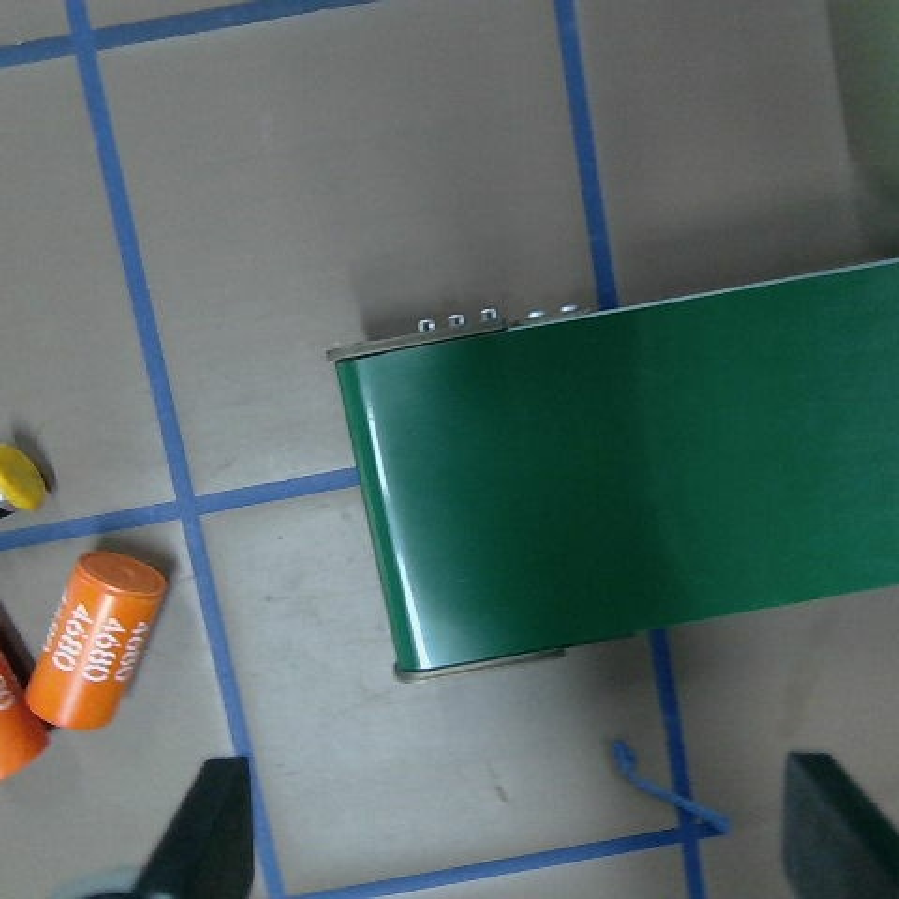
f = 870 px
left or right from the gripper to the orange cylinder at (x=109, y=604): Left
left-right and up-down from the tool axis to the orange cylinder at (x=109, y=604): Left by 18.2 cm, then down by 4.5 cm
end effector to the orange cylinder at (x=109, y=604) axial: 26.2 cm
